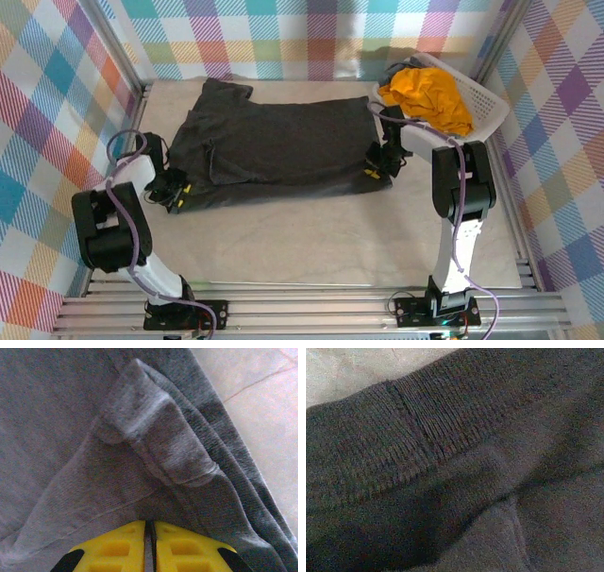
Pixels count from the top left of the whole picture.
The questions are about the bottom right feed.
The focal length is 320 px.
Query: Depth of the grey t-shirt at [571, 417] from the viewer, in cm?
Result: 10.2
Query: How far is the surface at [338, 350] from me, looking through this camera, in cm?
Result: 8.5
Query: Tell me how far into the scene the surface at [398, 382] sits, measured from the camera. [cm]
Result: 8.8
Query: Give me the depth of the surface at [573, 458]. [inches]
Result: 4.2
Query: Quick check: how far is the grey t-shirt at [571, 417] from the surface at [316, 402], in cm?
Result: 7.5
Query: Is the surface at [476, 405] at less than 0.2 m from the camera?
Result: yep
